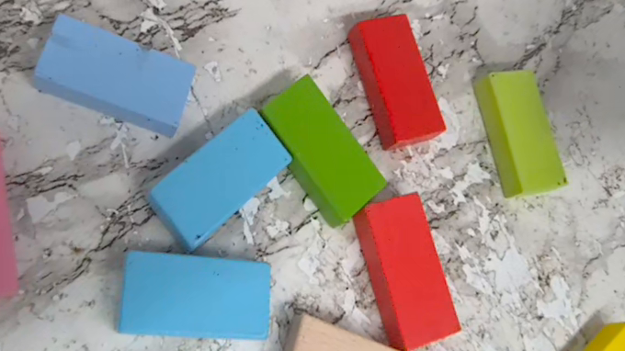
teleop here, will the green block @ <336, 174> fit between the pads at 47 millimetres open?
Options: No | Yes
Yes
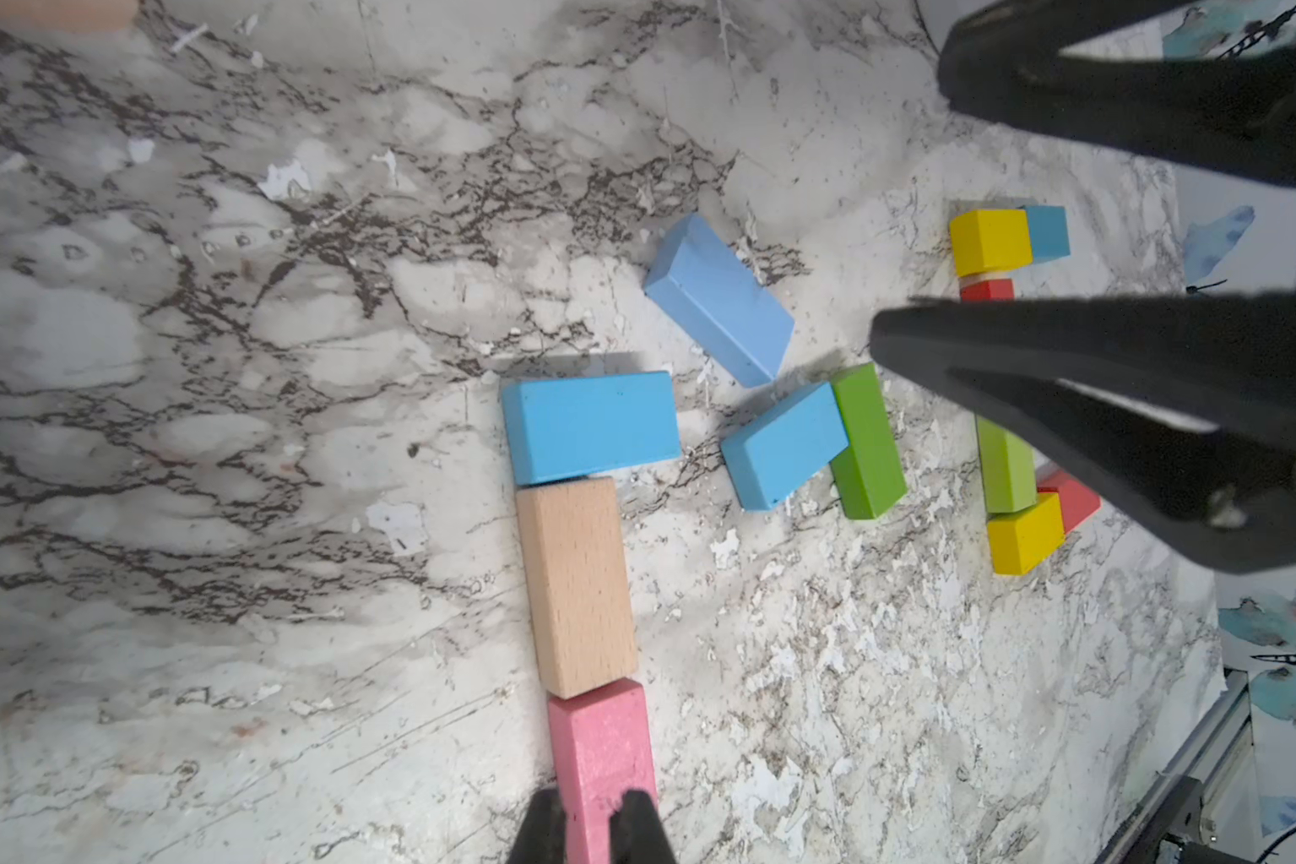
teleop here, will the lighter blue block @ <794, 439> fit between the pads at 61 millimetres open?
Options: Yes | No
Yes
